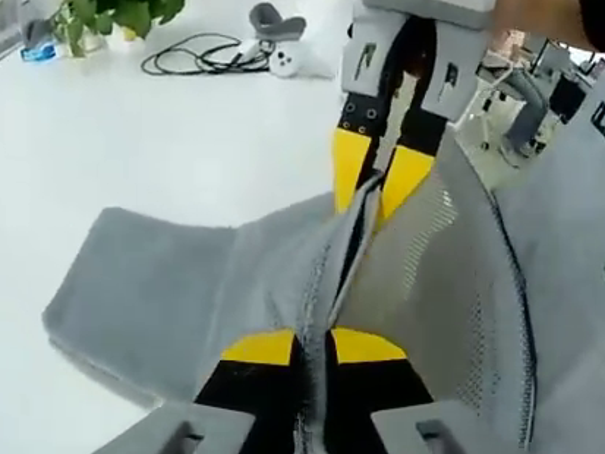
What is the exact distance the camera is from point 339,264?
0.132m

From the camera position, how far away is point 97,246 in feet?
0.998

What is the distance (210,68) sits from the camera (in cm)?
57.6

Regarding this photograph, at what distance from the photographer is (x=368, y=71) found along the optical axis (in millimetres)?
154

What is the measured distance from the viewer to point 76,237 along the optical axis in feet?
0.999

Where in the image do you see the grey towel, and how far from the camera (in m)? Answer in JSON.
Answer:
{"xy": [183, 281], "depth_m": 0.304}

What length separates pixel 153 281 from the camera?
0.972 ft

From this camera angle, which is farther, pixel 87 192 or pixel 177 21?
pixel 177 21

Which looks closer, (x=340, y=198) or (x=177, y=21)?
(x=340, y=198)

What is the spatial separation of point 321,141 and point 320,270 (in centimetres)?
38.0

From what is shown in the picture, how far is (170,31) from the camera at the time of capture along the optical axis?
70.3 cm

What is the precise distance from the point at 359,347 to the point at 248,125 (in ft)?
1.454

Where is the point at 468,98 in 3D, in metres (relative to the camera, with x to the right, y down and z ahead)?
(0.088, -0.067, 0.138)

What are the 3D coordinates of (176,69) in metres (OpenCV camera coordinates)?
(-0.278, -0.326, 0.563)

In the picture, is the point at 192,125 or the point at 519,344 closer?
the point at 519,344

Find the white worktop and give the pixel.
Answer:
(44, 157)

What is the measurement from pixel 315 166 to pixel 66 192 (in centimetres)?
36.6

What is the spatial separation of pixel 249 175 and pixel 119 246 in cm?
19.6

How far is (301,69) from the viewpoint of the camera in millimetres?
604
